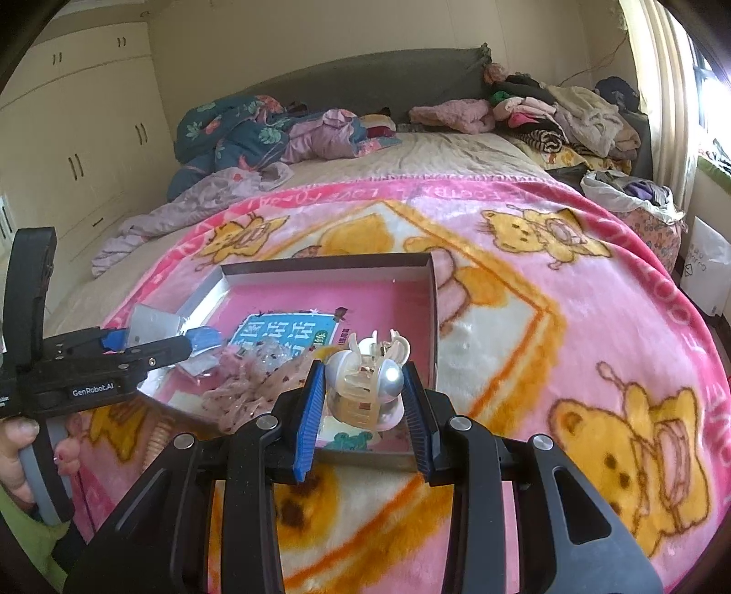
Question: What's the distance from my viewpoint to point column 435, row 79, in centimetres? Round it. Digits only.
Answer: 138

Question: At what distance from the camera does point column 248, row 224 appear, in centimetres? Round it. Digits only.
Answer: 60

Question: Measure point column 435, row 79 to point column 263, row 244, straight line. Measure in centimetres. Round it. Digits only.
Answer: 175

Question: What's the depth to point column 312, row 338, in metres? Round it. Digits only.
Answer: 0.28

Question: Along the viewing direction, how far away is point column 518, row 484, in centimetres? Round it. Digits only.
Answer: 6

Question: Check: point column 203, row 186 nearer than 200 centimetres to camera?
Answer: yep

